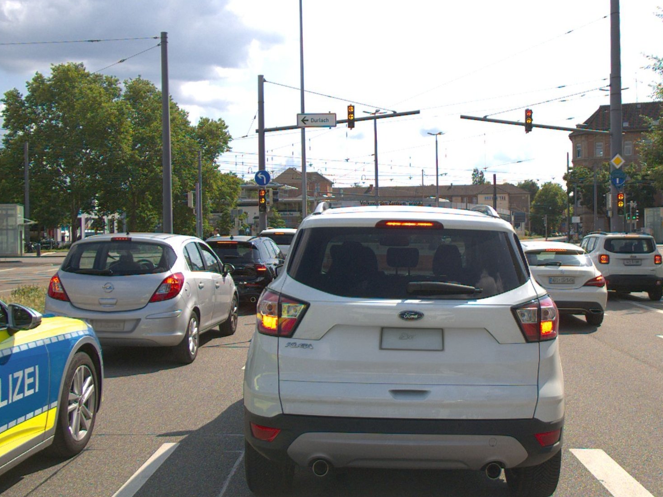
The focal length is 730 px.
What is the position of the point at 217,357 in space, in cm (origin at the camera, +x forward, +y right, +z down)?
(930, -143, 130)

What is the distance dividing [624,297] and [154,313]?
46.0ft

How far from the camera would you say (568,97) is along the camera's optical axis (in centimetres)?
2782

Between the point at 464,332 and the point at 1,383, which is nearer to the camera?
the point at 464,332

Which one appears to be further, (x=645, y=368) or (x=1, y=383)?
(x=645, y=368)

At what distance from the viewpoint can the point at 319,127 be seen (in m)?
27.9

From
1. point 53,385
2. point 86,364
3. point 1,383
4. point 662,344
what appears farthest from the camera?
point 662,344

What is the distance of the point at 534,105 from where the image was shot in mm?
27884

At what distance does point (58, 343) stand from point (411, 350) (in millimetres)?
2398

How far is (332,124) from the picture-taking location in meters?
27.8

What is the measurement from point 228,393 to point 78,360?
7.98 feet

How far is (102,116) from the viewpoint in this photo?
253 ft

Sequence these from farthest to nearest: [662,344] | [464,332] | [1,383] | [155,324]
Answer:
[662,344] → [155,324] → [1,383] → [464,332]

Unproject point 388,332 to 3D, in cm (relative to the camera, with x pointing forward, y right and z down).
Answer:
(358, 28, 39)

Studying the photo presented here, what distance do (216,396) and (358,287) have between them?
3721 mm

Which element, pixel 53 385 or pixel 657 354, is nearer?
pixel 53 385

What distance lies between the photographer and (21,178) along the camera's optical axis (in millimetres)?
79634

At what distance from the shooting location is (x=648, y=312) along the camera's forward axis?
1479 cm

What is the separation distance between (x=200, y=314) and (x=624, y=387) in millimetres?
4948

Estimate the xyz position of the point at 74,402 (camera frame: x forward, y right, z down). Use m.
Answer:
(5.04, -1.72, 0.99)

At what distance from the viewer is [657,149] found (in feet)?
66.2

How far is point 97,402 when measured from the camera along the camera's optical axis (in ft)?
17.6

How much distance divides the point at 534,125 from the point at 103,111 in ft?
194
